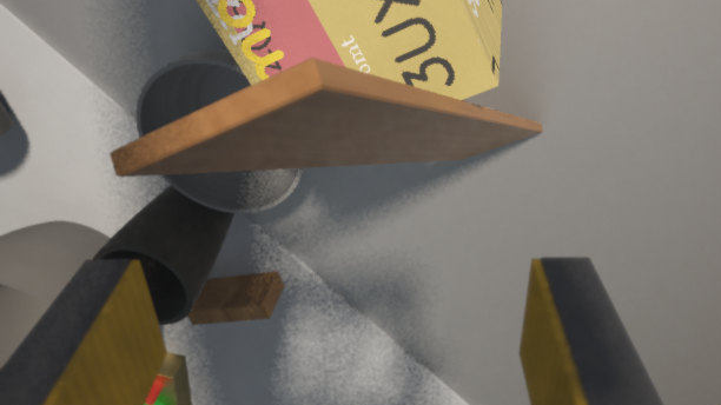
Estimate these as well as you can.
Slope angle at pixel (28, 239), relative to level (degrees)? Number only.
77
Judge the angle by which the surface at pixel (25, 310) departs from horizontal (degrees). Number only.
69
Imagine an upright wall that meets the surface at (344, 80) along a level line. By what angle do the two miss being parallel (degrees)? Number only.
0
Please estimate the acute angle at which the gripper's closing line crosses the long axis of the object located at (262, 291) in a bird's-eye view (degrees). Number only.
15
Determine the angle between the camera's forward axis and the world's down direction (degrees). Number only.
38
